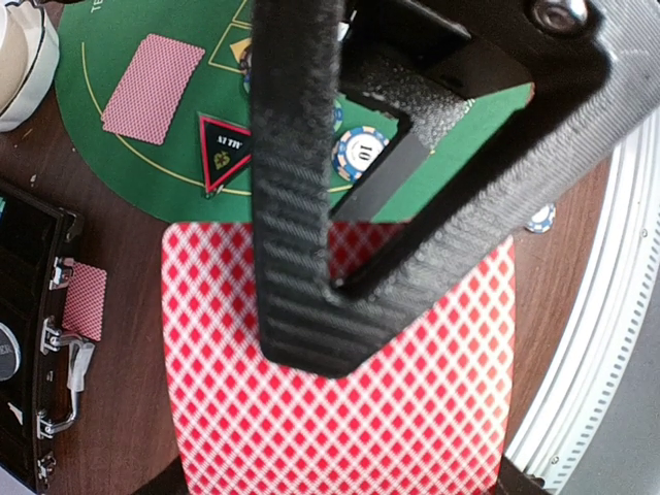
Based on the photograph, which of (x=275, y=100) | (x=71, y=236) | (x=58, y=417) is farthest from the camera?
(x=58, y=417)

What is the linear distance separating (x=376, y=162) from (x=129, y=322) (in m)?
0.25

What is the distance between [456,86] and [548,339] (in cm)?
28.5

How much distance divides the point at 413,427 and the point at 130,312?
0.27 metres

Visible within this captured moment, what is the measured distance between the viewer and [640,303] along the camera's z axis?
293 mm

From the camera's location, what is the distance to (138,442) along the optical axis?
0.25m

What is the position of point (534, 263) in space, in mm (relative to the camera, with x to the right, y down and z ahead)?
(176, 5, 278)

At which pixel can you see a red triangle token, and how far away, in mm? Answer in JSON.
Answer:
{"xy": [224, 152], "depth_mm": 235}

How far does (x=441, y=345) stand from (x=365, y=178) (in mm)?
62

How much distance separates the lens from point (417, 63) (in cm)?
9.4

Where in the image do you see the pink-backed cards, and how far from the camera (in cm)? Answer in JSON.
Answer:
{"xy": [340, 423], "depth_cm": 5.4}

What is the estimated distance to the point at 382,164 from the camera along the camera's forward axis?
101 mm

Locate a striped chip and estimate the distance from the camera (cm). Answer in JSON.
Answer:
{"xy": [361, 152], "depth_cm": 24.2}

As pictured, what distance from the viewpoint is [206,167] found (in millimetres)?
235

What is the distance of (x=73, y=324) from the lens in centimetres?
24.2

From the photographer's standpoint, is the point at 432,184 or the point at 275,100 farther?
the point at 432,184

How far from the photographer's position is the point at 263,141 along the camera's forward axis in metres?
0.04

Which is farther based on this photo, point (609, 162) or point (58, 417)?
point (609, 162)

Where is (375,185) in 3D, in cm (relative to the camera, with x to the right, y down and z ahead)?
(1.1, -2.2, 10.2)

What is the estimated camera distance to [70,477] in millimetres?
248
